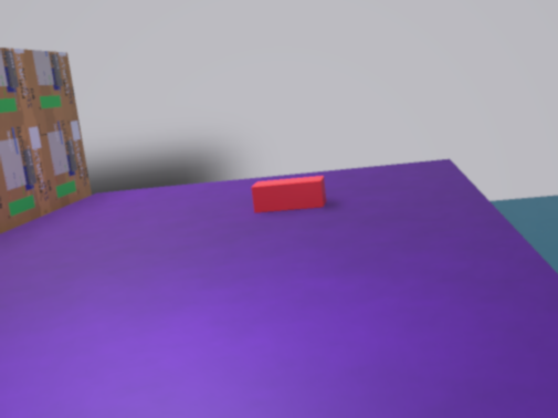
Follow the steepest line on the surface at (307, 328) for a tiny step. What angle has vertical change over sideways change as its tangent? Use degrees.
0
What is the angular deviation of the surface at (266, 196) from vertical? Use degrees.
0
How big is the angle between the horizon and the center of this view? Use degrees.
10
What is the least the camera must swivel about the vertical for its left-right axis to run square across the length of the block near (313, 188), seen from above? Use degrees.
79
